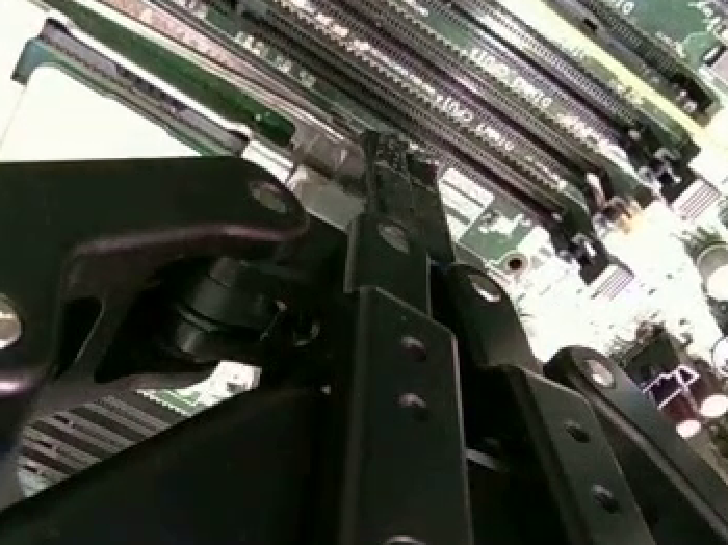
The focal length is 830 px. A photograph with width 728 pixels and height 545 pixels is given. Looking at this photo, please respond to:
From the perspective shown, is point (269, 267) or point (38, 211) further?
point (269, 267)

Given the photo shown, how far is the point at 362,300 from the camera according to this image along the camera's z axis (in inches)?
4.06

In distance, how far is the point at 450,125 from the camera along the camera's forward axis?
15.6cm

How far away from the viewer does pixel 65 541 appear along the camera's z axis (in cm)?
6.1

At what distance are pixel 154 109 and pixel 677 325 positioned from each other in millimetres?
119

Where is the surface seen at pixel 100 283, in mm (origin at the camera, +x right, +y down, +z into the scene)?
(-30, 1, 94)

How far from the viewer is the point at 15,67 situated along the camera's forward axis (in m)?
0.145

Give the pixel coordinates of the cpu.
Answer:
(109, 123)

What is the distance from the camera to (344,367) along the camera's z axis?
0.092m

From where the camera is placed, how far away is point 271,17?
0.475 ft

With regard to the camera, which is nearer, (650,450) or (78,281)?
(78,281)

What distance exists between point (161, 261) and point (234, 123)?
5.7 centimetres

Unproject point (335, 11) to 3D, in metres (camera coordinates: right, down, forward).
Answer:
(-0.005, -0.045, 0.145)

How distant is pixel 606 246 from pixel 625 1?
4.2 cm

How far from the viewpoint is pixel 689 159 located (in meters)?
0.151

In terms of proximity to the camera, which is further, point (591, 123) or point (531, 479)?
point (591, 123)

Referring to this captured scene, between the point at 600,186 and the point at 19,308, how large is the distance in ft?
0.374

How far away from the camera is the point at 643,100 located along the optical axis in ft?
0.502
